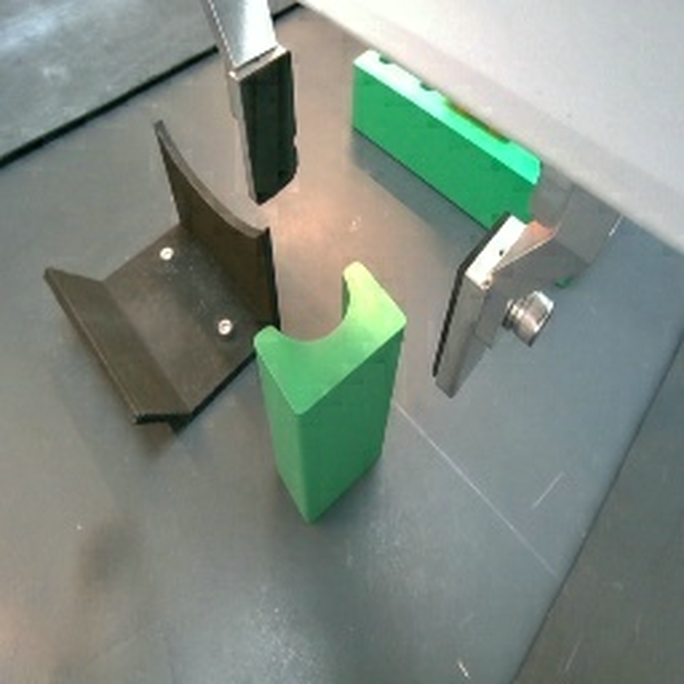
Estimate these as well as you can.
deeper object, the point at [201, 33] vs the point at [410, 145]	the point at [201, 33]
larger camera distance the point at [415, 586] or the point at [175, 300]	the point at [175, 300]
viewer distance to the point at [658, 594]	7.6 inches
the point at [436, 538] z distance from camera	9.4 inches
